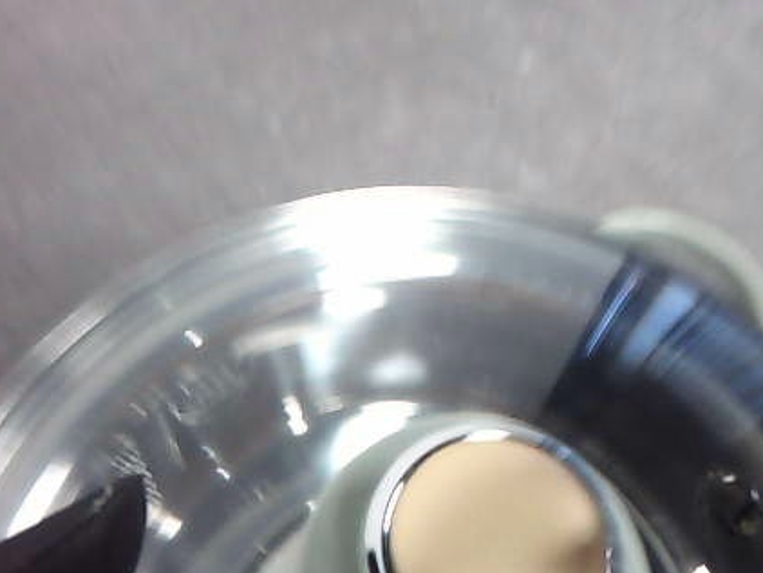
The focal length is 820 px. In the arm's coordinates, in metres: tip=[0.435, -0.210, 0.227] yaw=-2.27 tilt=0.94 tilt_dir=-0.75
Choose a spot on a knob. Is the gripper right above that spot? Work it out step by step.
Knob: at (494, 557)
Spot straight below the gripper: (420, 529)
Offset right in the picture ≈ 0.012 m
Offset up in the picture ≈ -0.004 m
Picture right, in the arm's axes = (cos(yaw), sin(yaw)) = (cos(-2.27), sin(-2.27)) = (-0.644, -0.765)
Picture up, in the arm's axes = (-sin(yaw), cos(yaw)) = (0.765, -0.644)
Move = offset right × picture right + offset up × picture up = 0.012 × (-0.644, -0.765) + (-0.004) × (0.765, -0.644) = (-0.011, -0.007) m
New position = tip + move = (0.435, -0.210) + (-0.011, -0.007) = (0.424, -0.217) m
Length of the move = √((-0.011)² + (-0.007)²) = 0.013 m
Lined up (within 0.02 m)? 0.013 < 0.02, so yes
